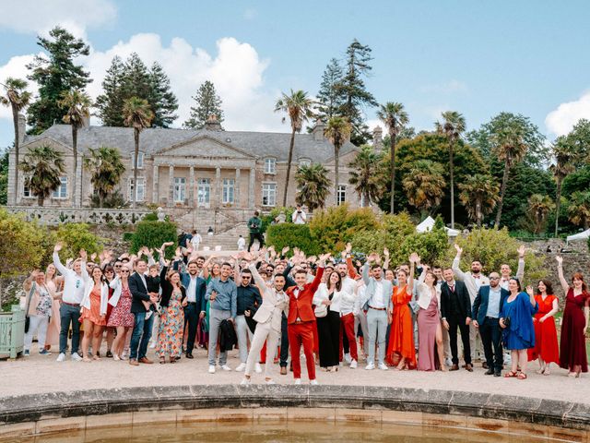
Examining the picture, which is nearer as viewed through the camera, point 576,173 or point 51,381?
point 51,381

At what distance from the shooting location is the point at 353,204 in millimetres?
57750

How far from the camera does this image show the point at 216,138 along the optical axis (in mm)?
55969

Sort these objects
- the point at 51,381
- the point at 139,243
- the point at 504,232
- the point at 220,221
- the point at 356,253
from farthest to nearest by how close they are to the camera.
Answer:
the point at 220,221
the point at 139,243
the point at 504,232
the point at 356,253
the point at 51,381

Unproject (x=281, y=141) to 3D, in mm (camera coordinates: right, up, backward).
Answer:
(-1226, 7314, -59969)

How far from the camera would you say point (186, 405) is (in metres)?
7.26

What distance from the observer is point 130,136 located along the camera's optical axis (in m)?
56.9

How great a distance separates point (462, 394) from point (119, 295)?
6090 millimetres

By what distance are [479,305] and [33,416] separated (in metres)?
7.09

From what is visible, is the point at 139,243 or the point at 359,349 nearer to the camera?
the point at 359,349

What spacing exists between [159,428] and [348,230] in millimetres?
20745

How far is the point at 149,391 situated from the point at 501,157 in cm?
4370

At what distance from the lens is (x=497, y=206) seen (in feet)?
181

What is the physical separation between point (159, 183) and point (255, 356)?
48.4 m

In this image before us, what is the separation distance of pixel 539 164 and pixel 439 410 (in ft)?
209

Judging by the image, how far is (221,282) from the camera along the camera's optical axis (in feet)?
34.0

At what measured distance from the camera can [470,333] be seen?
479 inches

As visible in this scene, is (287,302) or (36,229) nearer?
(287,302)

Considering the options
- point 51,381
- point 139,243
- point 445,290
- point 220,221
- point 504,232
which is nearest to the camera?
point 51,381

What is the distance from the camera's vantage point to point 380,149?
6119cm

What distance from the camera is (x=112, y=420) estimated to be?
696 cm

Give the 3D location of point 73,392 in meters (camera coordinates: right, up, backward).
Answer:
(-2.40, -1.85, -7.07)

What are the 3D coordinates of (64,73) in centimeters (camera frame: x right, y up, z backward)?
(-2337, 1504, -6644)
